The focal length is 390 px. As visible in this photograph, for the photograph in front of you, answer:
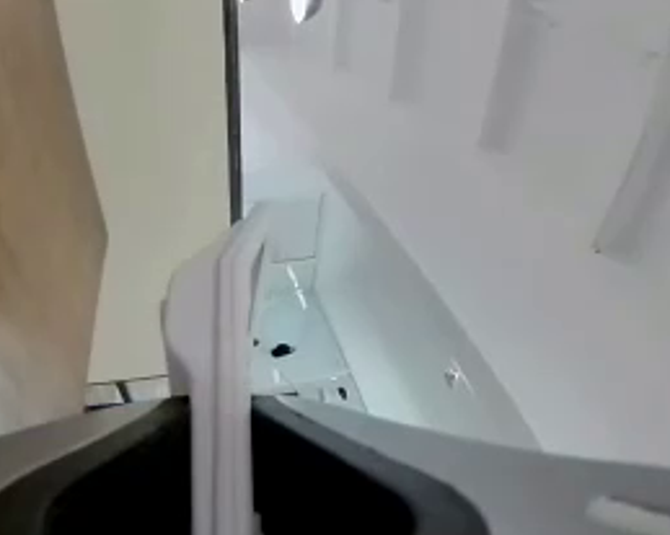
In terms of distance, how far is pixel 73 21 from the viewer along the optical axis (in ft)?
1.32

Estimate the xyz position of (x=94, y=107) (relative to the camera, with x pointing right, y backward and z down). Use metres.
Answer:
(-0.368, -0.496, -0.249)

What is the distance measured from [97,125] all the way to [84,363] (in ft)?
1.23

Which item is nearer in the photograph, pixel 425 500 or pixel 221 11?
pixel 425 500

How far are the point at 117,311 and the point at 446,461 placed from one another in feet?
2.88

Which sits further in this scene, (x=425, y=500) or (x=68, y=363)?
(x=68, y=363)

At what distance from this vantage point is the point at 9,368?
0.25 meters

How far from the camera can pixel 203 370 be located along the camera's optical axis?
0.347 ft

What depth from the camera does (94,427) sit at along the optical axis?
0.271 feet

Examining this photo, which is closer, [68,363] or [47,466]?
[47,466]

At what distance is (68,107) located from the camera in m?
0.45

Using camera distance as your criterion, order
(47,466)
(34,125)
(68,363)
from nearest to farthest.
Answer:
(47,466) → (34,125) → (68,363)

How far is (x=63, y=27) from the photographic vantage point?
40.0 cm

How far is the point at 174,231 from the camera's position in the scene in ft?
2.34

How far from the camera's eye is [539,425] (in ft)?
6.25

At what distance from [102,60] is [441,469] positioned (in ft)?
2.05

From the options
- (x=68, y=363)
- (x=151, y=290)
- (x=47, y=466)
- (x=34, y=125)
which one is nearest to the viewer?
(x=47, y=466)

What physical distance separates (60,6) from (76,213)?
1.016 feet

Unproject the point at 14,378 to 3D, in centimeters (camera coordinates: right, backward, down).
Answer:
(-25.8, -25.3, 10.4)

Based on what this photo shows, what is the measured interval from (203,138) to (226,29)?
0.615 feet

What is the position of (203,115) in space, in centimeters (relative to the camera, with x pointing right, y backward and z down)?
(-21.1, -58.3, -25.2)

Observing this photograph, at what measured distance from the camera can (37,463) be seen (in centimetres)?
6.3

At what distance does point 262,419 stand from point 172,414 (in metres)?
0.02
